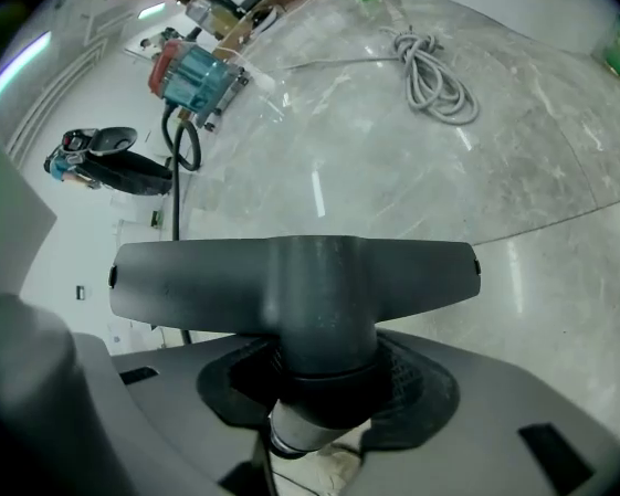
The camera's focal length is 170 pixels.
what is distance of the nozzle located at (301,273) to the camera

0.068 metres

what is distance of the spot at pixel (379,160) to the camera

0.188 metres

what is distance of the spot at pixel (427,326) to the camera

0.141 metres

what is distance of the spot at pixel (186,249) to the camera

0.075 metres

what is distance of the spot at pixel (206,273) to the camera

0.073 metres

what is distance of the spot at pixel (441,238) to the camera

0.141 metres

